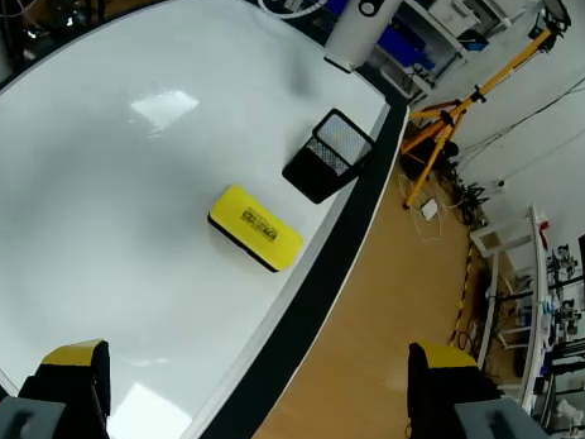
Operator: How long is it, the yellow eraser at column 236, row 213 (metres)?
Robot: around 0.109m
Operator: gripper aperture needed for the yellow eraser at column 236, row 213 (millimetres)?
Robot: It's about 52mm across.
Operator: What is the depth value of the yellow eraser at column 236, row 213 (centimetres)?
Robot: Approximately 29.9cm.
